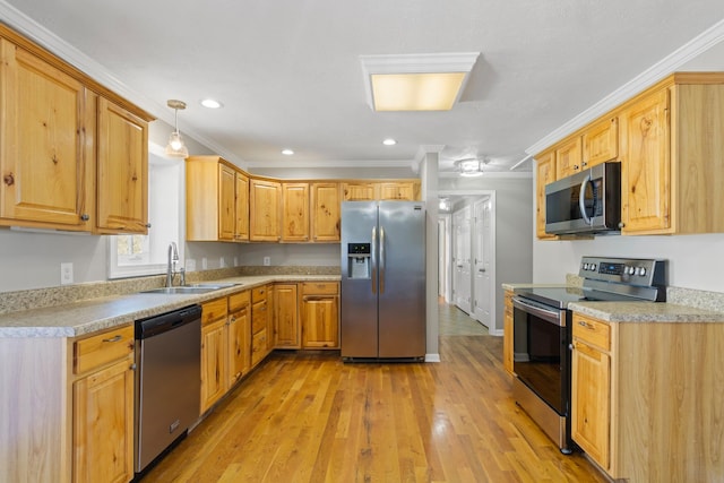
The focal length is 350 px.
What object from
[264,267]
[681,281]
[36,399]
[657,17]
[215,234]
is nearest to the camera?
[36,399]

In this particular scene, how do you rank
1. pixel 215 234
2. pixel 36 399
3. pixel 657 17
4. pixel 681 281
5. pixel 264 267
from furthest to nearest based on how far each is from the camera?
1. pixel 264 267
2. pixel 215 234
3. pixel 681 281
4. pixel 657 17
5. pixel 36 399

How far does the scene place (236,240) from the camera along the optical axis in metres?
3.80

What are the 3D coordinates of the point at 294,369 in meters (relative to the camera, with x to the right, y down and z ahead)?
(-0.70, 1.33, 3.67)

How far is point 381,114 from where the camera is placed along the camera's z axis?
2.96 meters

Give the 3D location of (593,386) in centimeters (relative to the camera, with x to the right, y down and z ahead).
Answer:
(126, 79, 192)

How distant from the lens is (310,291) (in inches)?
159

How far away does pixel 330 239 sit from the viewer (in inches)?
173

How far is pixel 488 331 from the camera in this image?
5207mm

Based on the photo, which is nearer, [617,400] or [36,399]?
[36,399]

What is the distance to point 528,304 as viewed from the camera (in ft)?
8.45

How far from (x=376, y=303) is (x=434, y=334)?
755mm

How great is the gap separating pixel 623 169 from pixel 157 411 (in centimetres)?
310

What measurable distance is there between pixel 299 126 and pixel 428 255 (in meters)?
1.95

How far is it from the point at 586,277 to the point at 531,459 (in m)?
1.51

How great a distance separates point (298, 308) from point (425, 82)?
2.76 m

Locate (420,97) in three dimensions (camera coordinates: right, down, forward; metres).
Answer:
(0.42, -1.04, 2.54)

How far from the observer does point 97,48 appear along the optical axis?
202 centimetres

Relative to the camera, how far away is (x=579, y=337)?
206 cm

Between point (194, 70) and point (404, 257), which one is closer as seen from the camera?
point (194, 70)

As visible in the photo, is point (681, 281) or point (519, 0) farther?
point (681, 281)

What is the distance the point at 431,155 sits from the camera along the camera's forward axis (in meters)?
3.95

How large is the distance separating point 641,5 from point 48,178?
2.87 meters
